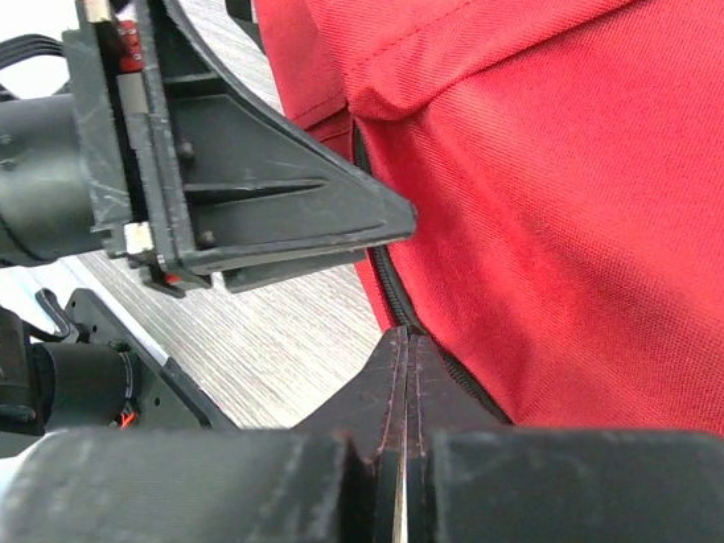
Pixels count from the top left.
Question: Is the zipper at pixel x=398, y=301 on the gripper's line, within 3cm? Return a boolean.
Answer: false

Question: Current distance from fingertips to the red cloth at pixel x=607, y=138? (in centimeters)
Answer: 9.5cm

